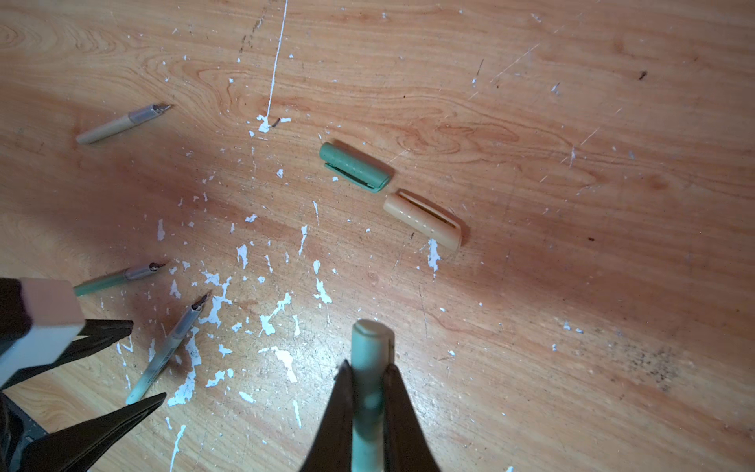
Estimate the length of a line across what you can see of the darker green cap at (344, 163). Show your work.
Physical size: about 5.8 cm
Edges: (320, 151), (386, 185)
Apparent size = sqrt((386 - 320)^2 + (185 - 151)^2) = 74 px
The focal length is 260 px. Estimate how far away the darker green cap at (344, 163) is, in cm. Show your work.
Depth = focal length * physical size / apparent size = 260 * 5.8 / 74 = 20.4 cm
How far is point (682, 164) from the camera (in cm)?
15.5
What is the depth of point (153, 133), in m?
0.266
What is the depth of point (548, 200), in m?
0.172
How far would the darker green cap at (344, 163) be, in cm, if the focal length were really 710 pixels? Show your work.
Depth = focal length * physical size / apparent size = 710 * 5.8 / 74 = 55.6 cm
